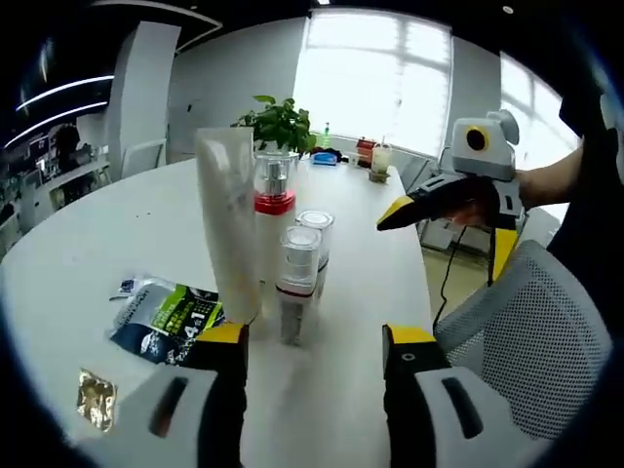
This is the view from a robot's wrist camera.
<question>How far should the white tube at (224, 150) move left/right, up/down and forward/back, in the camera's frame, to reach where the small bottle at (295, 285) is?</question>
<answer>right: 35 millimetres, down: 81 millimetres and forward: 43 millimetres</answer>
<question>Does the small bottle span less than 49 millimetres in width? Answer yes or no.</question>
<answer>yes</answer>
